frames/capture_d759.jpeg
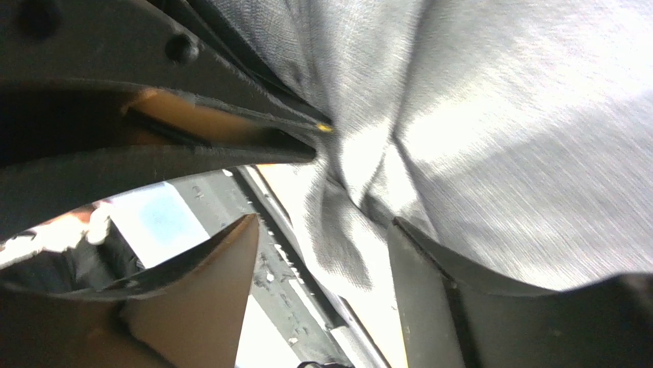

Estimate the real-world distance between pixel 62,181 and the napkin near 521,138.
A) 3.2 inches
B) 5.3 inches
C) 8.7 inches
B)
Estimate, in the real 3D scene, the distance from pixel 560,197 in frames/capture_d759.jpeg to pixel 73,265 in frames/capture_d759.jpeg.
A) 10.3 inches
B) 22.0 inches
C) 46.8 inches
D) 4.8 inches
C)
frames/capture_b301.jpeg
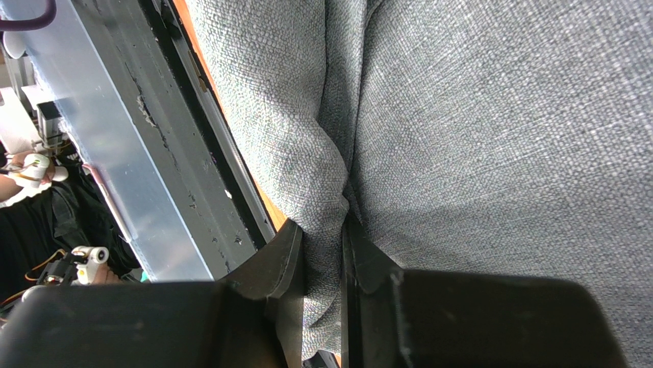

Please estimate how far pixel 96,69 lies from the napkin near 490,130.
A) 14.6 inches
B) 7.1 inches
A)
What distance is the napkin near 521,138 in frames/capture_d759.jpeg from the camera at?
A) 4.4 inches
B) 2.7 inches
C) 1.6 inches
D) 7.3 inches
A)
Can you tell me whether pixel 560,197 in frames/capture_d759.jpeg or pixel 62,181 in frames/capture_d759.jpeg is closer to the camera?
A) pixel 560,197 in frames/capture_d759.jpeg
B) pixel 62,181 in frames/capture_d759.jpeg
B)
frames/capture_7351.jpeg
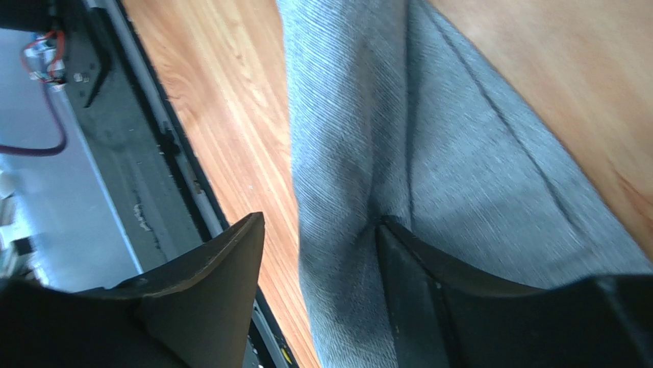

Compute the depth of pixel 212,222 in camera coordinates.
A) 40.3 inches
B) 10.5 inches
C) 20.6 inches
B)
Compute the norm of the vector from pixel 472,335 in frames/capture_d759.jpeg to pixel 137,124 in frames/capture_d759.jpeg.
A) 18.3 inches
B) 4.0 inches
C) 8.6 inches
B)
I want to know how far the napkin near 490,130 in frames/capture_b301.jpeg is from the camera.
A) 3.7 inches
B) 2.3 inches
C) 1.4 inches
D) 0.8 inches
A)
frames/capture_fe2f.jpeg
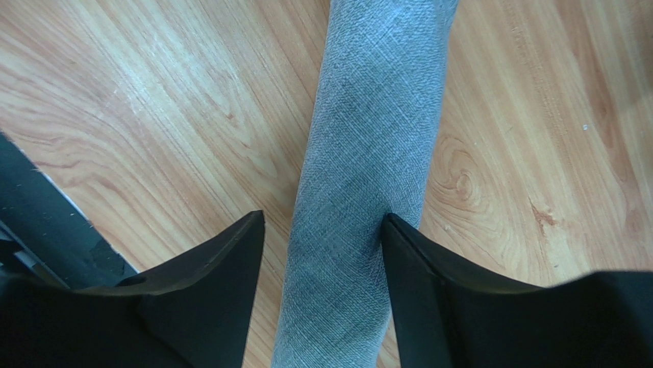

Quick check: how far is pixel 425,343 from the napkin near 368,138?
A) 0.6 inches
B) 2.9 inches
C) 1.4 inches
B)
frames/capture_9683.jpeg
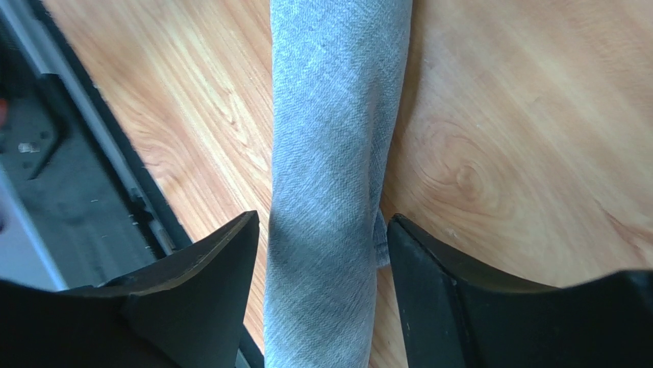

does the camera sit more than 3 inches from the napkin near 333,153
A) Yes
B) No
A)
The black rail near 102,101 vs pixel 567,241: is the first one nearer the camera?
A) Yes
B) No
B)
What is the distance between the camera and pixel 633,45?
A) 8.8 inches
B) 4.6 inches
B)
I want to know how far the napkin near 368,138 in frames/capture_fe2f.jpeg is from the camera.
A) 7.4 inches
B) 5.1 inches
B)
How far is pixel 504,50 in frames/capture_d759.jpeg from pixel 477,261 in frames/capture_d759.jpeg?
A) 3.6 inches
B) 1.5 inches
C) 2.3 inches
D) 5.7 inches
A)
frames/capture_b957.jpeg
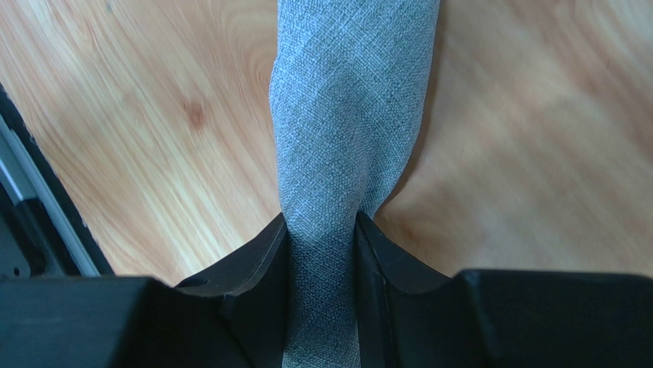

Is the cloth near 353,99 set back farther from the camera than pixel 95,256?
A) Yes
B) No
B)
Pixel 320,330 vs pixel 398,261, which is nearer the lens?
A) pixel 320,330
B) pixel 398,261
B)
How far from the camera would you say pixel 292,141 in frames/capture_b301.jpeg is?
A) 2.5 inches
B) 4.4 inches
B)
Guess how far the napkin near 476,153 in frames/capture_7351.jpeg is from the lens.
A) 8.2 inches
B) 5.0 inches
B)
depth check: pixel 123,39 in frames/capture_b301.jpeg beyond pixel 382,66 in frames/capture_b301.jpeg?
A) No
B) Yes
B)
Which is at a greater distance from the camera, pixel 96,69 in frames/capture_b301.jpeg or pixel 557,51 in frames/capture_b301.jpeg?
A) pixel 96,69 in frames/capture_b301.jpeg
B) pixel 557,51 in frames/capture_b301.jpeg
A)
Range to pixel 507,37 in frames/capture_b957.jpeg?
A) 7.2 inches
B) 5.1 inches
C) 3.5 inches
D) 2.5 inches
B)
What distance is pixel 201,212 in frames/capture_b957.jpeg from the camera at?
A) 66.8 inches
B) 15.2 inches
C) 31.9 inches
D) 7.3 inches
D)
